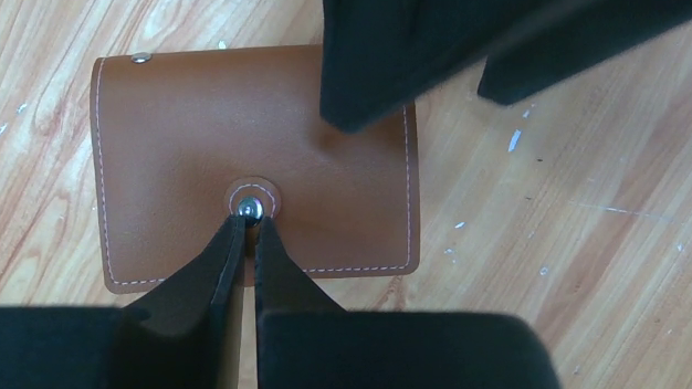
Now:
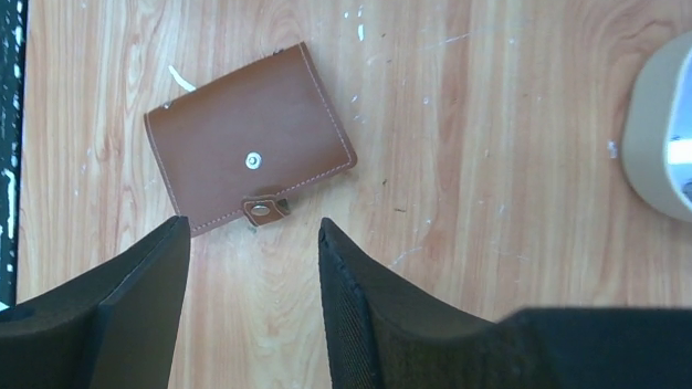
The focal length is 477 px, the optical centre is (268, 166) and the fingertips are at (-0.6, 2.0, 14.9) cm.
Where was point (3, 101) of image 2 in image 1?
out of view
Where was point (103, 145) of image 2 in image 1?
[52, 109]
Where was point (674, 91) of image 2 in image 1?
out of view
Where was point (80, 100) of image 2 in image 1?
[45, 16]
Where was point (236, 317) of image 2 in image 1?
out of view
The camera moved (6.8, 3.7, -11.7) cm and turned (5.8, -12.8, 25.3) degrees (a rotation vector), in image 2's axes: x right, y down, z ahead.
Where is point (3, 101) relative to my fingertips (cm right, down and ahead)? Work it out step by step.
In image 1: out of view, so can't triangulate
Depth ~ 30.9 cm
Right of the camera ~ -17.3 cm
Down from the camera ~ -4.3 cm
From the fingertips = (right, down, depth) - fingertips = (-17.3, -4.3, 30.9) - (-0.6, 2.0, 14.9) = (-16.7, -6.3, 16.0) cm
Would closing now pinch that exact spot? no
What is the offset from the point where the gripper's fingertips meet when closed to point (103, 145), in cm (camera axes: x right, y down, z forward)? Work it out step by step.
In image 1: (52, 109)
Lens distortion: small
Without the rotation = (52, 109) rotated by (-5.8, 12.8, -25.3) degrees = (174, 227)
Parallax in y = 227 - 145 = 82 px
Pixels from centre = 227 - 166 = 61 px
Depth = (focal length * move down - pixels from centre * move ahead) / parallax = (477 * 3.7 - 61 * (-11.7)) / 82 = (1764.9 - (-713.7)) / 82 = 2478.6 / 82 = 30.2 cm
Right of the camera = (x - centre x) * depth / focal length = (103 - 268) * 30.2 / 477 = -10.4 cm
Down from the camera = (y - centre y) * depth / focal length = (145 - 166) * 30.2 / 477 = -1.3 cm
From the fingertips = (right, down, depth) - fingertips = (-10.4, -1.3, 30.2) - (-0.6, 2.0, 14.9) = (-9.8, -3.3, 15.3) cm
Would closing now pinch that exact spot? no
